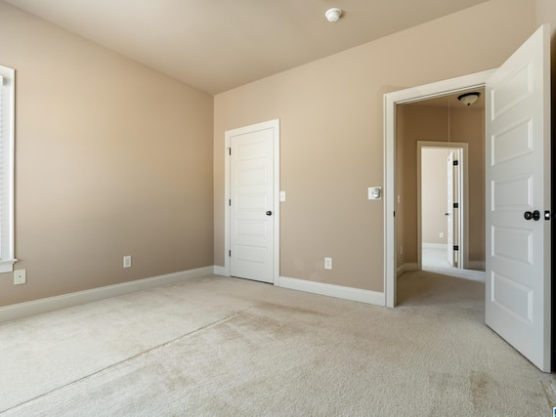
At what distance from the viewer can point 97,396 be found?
137 cm

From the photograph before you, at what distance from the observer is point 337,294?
3145 millimetres

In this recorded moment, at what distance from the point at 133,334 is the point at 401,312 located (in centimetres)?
229

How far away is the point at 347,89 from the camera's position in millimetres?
3126

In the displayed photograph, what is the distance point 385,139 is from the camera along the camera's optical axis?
9.39 feet

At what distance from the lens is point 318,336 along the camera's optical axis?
2124 millimetres

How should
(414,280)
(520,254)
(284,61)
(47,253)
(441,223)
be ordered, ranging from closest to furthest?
(520,254), (47,253), (284,61), (414,280), (441,223)

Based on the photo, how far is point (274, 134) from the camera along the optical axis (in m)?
3.67

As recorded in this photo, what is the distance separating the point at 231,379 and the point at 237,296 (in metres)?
1.60

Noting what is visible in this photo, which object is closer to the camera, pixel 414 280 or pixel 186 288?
pixel 186 288

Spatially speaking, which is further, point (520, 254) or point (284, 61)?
point (284, 61)

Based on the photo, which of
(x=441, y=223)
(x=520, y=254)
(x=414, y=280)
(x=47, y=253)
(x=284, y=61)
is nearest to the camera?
(x=520, y=254)

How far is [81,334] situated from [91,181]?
154cm

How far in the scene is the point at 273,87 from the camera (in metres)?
3.68

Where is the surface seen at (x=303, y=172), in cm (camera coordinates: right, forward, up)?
(30, 344, 43)

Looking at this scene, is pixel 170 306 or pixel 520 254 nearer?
pixel 520 254

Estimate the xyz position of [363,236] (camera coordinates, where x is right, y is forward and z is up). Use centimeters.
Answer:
(89, 301, -30)

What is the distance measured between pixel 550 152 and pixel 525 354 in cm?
125

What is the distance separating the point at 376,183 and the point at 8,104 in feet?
11.2

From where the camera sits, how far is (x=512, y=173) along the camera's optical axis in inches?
78.9

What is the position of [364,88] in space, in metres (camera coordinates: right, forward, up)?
(0.90, 3.01, 1.25)

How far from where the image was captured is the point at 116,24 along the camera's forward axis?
8.54 ft

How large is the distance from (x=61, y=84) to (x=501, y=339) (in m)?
4.30
